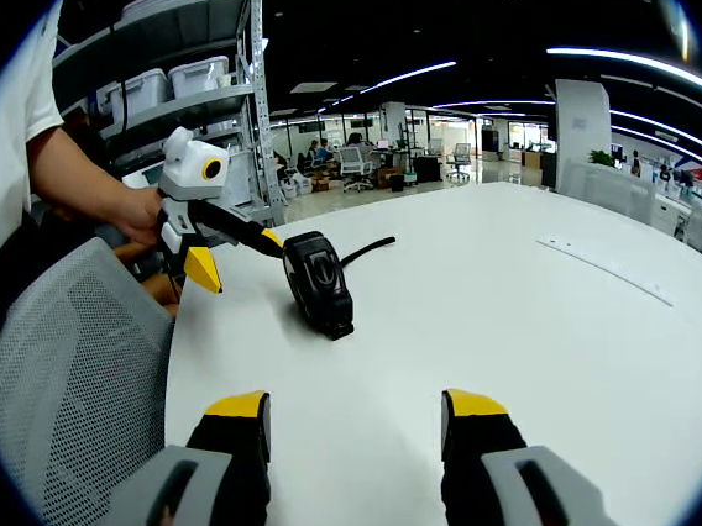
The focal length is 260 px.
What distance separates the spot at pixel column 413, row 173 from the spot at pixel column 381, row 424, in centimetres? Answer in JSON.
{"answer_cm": 476}
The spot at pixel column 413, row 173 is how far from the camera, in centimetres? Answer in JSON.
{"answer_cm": 445}
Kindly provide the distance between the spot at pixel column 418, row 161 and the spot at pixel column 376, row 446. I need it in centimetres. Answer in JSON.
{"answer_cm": 503}
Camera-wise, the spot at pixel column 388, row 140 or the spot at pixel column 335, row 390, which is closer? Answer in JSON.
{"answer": "spot at pixel column 335, row 390"}
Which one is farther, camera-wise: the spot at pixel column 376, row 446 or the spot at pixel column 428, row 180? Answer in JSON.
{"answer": "spot at pixel column 428, row 180"}
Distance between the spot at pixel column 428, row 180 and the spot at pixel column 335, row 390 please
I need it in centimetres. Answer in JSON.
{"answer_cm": 504}
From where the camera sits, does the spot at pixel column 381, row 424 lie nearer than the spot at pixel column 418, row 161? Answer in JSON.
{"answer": true}
